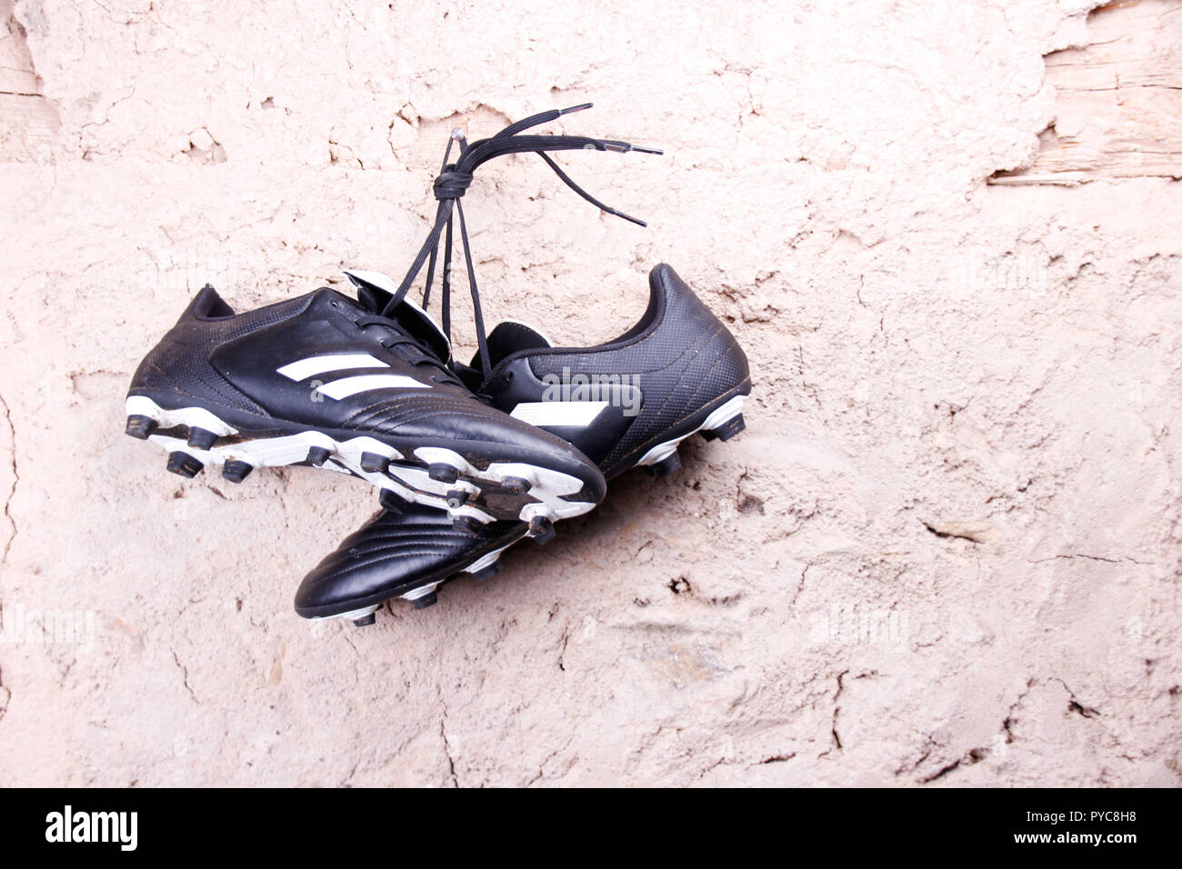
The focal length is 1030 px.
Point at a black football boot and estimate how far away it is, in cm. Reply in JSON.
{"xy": [346, 407], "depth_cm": 58.3}
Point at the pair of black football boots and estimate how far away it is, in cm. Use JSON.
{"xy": [438, 404], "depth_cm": 58.3}
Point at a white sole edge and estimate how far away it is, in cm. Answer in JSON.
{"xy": [351, 463], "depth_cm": 58.8}
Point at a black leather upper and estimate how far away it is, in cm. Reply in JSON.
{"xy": [332, 327], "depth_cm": 62.5}
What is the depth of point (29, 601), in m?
0.696
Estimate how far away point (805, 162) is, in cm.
77.6
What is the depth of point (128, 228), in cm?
76.4
